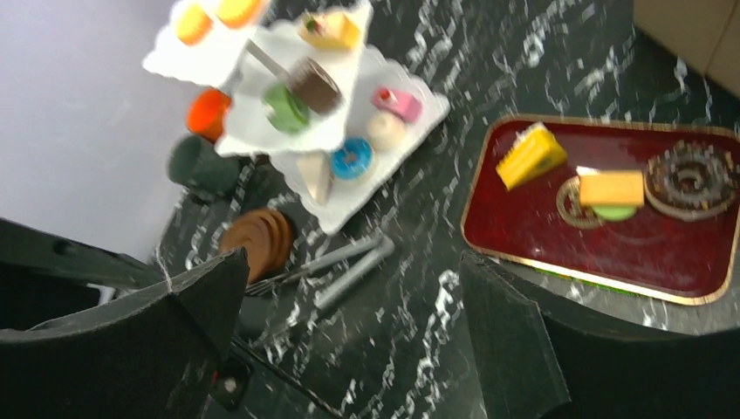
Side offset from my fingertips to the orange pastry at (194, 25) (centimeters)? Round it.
Laterally, the orange pastry at (194, 25) lies away from the gripper tips by 17 cm left.

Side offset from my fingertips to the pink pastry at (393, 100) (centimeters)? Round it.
Laterally, the pink pastry at (393, 100) lies away from the gripper tips by 4 cm right.

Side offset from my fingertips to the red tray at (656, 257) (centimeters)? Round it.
Laterally, the red tray at (656, 257) lies away from the gripper tips by 28 cm right.

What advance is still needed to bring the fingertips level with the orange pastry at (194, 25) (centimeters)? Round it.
In the pointing direction, the distance still to close between the jaws and the orange pastry at (194, 25) is 31 cm.

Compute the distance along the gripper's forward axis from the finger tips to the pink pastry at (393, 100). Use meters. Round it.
Counting only the direction the gripper points, the pink pastry at (393, 100) is ahead of the jaw tips by 0.37 m.

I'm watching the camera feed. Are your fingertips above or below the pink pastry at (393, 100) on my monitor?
In the picture, the fingertips are below the pink pastry at (393, 100).

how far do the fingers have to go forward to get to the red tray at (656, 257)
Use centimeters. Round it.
Only counting the approach direction, the red tray at (656, 257) is forward of the fingertip plane by 11 cm.

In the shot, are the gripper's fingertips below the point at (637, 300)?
No.

